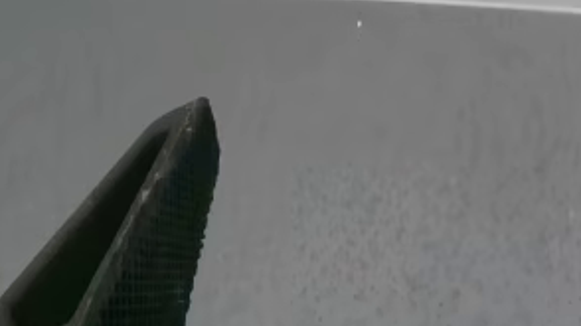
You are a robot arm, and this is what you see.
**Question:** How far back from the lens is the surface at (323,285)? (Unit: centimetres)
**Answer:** 46.7 cm

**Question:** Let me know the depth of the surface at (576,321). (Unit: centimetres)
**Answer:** 39.8 cm

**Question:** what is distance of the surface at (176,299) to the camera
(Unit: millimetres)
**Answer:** 103 mm

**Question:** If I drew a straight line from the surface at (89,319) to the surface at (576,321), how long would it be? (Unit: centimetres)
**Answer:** 39.2 cm

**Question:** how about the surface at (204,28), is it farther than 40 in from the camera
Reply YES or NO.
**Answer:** NO

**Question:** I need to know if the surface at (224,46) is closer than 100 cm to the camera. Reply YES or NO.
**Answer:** YES

